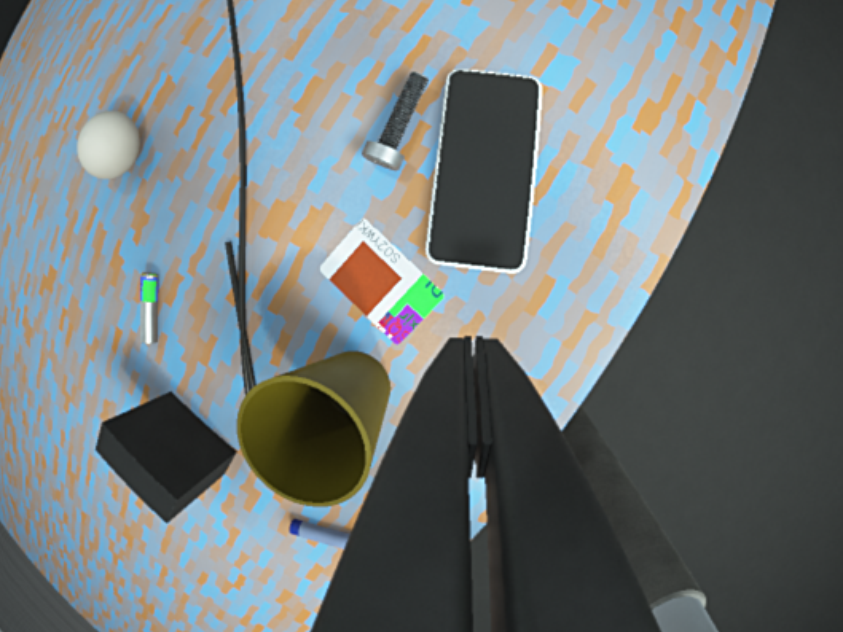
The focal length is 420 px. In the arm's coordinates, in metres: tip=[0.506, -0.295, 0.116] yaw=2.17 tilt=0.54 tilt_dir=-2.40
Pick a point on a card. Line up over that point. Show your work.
Card: pixel (381, 282)
Where the gripper would land: (474, 293)
Offset right in the picture ≈ -0.070 m
Offset up in the picture ≈ 0.006 m
Picture right, in the arm's axes = (cos(yaw), sin(yaw)) = (cos(2.17), sin(2.17)) = (-0.564, 0.826)
Picture up, in the arm's axes = (-sin(yaw), cos(yaw)) = (-0.826, -0.564)
Move = offset right × picture right + offset up × picture up = -0.070 × (-0.564, 0.826) + 0.006 × (-0.826, -0.564) = (0.035, -0.061) m
Goal = tip + move = (0.506, -0.295) + (0.035, -0.061) = (0.541, -0.356) m
Distance to move = √(0.035² + (-0.061)²) = 0.070 m
Lined up to begin with (within 0.02 m)? 0.070 ≥ 0.02, so no
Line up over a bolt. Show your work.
Bolt: pixel (397, 124)
Where the gripper would land: (474, 293)
Offset right in the picture ≈ -0.059 m
Offset up in the picture ≈ 0.121 m
Picture right, in the arm's axes = (cos(yaw), sin(yaw)) = (cos(2.17), sin(2.17)) = (-0.564, 0.826)
Picture up, in the arm's axes = (-sin(yaw), cos(yaw)) = (-0.826, -0.564)
Move = offset right × picture right + offset up × picture up = -0.059 × (-0.564, 0.826) + 0.121 × (-0.826, -0.564) = (-0.067, -0.117) m
Goal = tip + move = (0.506, -0.295) + (-0.067, -0.117) = (0.439, -0.412) m
Distance to move = √((-0.067)² + (-0.117)²) = 0.135 m
Lined up to begin with (within 0.02 m)? 0.135 ≥ 0.02, so no
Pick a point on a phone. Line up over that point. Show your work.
Phone: pixel (485, 171)
Where the gripper would land: (474, 293)
Offset right in the picture ≈ 0.005 m
Offset up in the picture ≈ 0.090 m
Picture right, in the arm's axes = (cos(yaw), sin(yaw)) = (cos(2.17), sin(2.17)) = (-0.564, 0.826)
Picture up, in the arm's axes = (-sin(yaw), cos(yaw)) = (-0.826, -0.564)
Move = offset right × picture right + offset up × picture up = 0.005 × (-0.564, 0.826) + 0.090 × (-0.826, -0.564) = (-0.077, -0.047) m
Goal = tip + move = (0.506, -0.295) + (-0.077, -0.047) = (0.429, -0.342) m
Distance to move = √((-0.077)² + (-0.047)²) = 0.090 m
Lined up to begin with (within 0.02 m)? 0.090 ≥ 0.02, so no
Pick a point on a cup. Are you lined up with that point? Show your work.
Cup: pixel (316, 429)
Where the gripper would land: (474, 293)
Offset right in the picture ≈ -0.109 m
Offset up in the picture ≈ -0.101 m
Picture right, in the arm's axes = (cos(yaw), sin(yaw)) = (cos(2.17), sin(2.17)) = (-0.564, 0.826)
Picture up, in the arm's axes = (-sin(yaw), cos(yaw)) = (-0.826, -0.564)
Move = offset right × picture right + offset up × picture up = -0.109 × (-0.564, 0.826) + (-0.101) × (-0.826, -0.564) = (0.145, -0.033) m
Goal = tip + move = (0.506, -0.295) + (0.145, -0.033) = (0.651, -0.328) m
Distance to move = √(0.145² + (-0.033)²) = 0.149 m
Lined up (within 0.02 m)? 0.149 ≥ 0.02, so no
